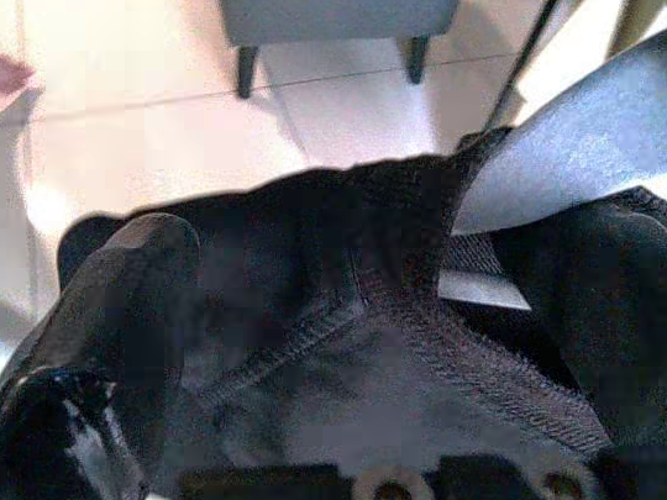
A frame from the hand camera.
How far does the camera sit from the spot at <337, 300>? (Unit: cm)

Roughly 12.2cm from the viewpoint.

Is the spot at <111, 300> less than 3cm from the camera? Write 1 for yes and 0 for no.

0

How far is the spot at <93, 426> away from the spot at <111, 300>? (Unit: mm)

17mm or so.

